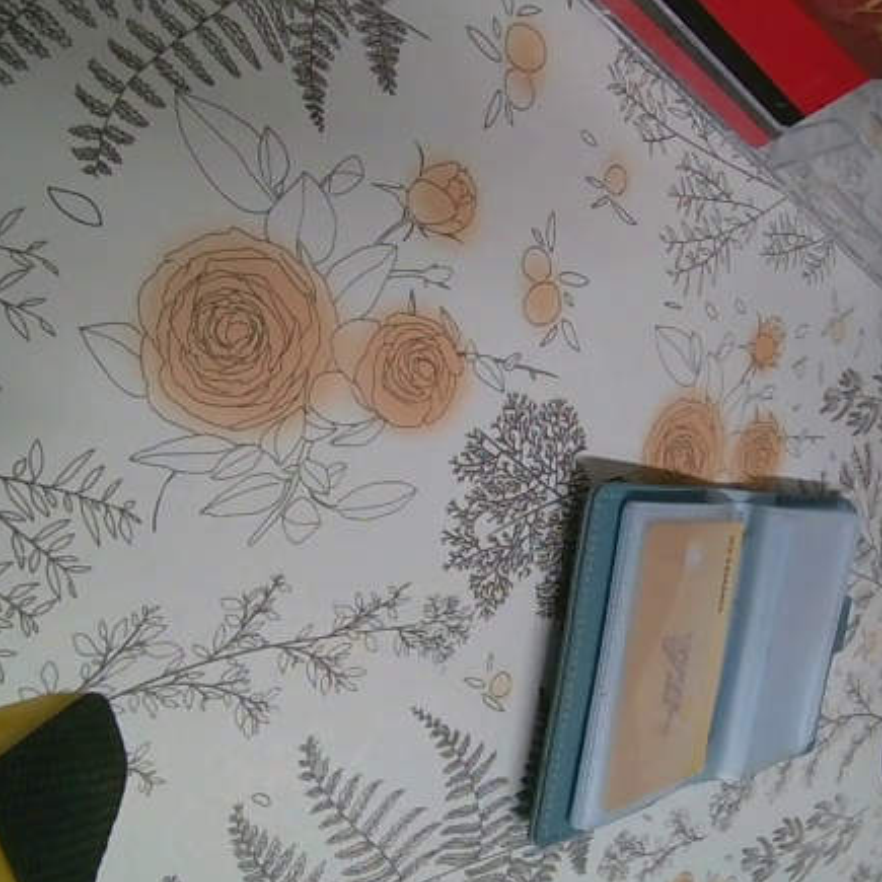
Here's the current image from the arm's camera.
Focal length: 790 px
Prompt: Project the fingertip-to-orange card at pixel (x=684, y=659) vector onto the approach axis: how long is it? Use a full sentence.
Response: The along-axis distance from the fingertips to the orange card at pixel (x=684, y=659) works out to 12.0 cm.

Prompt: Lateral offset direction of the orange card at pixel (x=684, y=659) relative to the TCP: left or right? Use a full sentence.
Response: Relative to my fingers, the orange card at pixel (x=684, y=659) is on my right.

